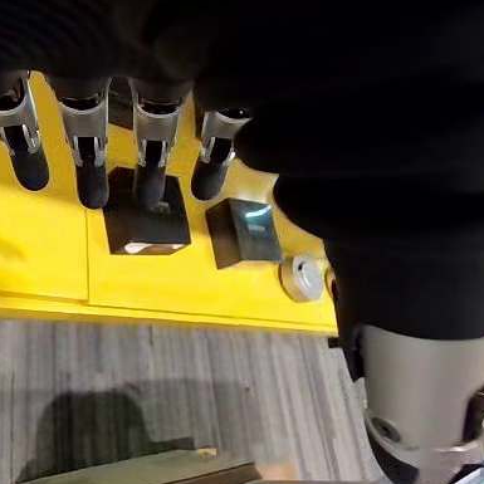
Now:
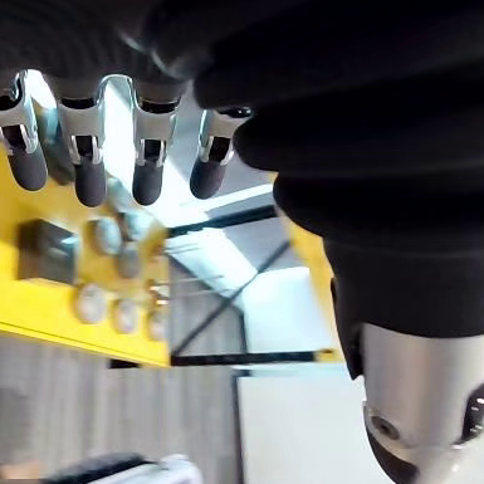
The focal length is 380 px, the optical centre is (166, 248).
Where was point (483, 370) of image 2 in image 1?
on the gripper
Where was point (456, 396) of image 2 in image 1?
on the gripper
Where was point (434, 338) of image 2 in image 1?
on the gripper
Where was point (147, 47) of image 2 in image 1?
on the gripper
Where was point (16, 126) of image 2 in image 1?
on the gripper
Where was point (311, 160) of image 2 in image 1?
on the gripper
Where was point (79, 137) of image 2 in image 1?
on the gripper
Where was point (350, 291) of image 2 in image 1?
on the gripper
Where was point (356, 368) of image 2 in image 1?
on the gripper
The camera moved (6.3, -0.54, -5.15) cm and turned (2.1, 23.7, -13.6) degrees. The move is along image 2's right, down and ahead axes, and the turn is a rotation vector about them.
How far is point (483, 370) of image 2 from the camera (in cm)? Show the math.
In image 1: it moves with the camera, so can't triangulate
Estimated depth ≈ 7.3 cm
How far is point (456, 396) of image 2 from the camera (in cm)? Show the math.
In image 1: it moves with the camera, so can't triangulate
Estimated depth ≈ 7.8 cm
